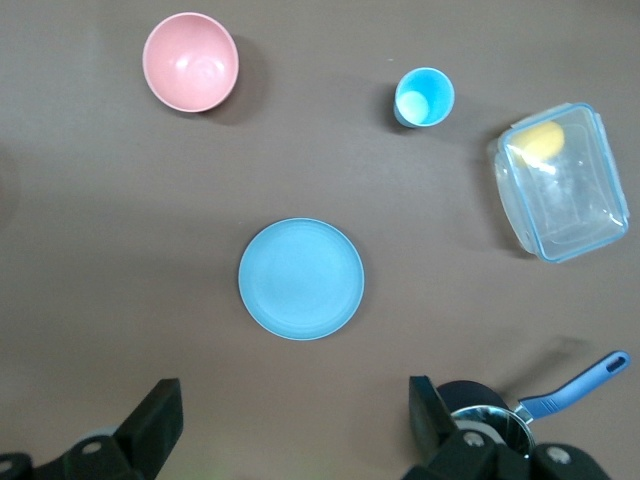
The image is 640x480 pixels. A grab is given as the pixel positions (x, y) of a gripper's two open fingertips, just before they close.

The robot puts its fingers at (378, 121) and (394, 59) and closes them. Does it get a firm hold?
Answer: No

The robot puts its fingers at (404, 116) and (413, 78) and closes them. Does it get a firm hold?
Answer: No

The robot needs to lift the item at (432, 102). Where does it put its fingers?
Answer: [[399, 76], [443, 123]]

